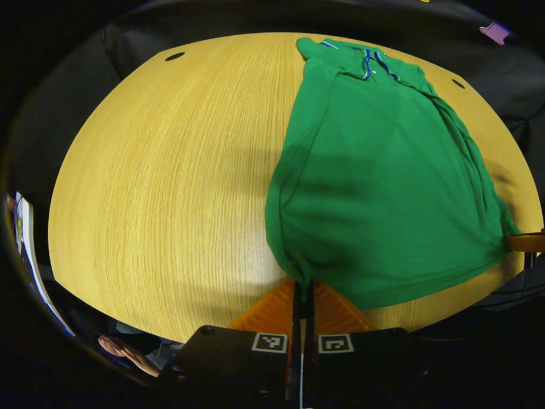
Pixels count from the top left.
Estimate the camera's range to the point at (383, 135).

17.0 cm

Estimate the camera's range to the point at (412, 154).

15.9 cm

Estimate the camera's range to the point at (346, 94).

20.0 cm

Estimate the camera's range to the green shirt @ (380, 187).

15.3 cm

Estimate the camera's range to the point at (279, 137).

19.0 cm

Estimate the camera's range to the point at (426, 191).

14.6 cm

